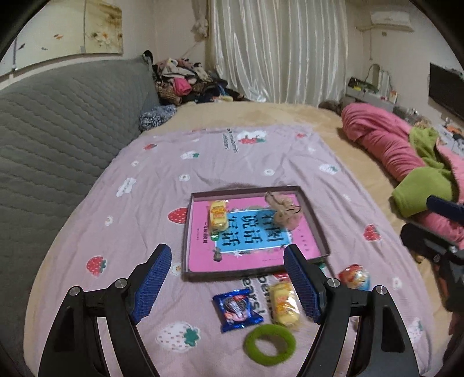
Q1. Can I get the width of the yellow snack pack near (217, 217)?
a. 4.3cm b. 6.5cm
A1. a

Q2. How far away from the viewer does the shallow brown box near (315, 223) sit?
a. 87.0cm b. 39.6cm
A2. b

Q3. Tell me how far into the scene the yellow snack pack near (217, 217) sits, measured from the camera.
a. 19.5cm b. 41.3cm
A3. b

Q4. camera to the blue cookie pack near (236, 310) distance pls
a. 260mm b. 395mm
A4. a

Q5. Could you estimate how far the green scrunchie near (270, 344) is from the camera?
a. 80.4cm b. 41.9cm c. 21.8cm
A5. c

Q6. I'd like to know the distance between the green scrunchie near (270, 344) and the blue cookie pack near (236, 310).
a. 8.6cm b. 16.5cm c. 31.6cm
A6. a

